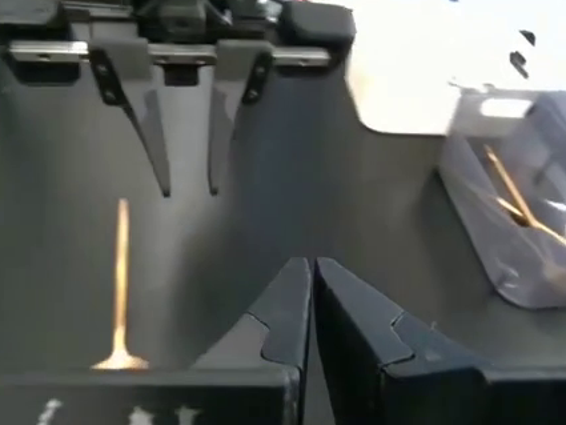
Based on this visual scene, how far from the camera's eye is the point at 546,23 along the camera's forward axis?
9.594 feet

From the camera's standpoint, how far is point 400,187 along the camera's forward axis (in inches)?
16.76

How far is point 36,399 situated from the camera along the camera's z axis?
0.033m

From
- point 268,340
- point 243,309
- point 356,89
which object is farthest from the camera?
point 356,89

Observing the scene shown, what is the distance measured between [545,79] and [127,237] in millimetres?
452

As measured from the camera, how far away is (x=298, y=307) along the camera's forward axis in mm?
77

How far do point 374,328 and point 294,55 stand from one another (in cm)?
20.3

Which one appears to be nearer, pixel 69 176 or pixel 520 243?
pixel 520 243

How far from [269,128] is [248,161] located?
0.062 m

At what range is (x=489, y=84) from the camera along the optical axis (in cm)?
53.7

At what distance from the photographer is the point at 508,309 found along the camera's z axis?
342 mm

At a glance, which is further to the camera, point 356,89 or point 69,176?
point 356,89

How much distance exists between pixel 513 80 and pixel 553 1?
11.533ft

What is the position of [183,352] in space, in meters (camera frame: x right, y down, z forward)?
(-0.067, 0.094, 0.291)

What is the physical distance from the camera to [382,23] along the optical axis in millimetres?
508

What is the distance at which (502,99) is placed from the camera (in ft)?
1.372

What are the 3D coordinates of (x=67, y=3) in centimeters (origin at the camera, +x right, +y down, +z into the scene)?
(-31.5, -30.5, 62.2)

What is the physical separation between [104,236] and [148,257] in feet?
0.140

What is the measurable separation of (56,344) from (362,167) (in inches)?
12.15

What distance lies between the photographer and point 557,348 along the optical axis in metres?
0.323

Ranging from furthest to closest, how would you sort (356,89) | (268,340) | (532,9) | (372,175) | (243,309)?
1. (532,9)
2. (356,89)
3. (372,175)
4. (243,309)
5. (268,340)

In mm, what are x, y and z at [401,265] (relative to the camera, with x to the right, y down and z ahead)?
(98, 44, 359)

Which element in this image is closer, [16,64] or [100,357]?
[16,64]
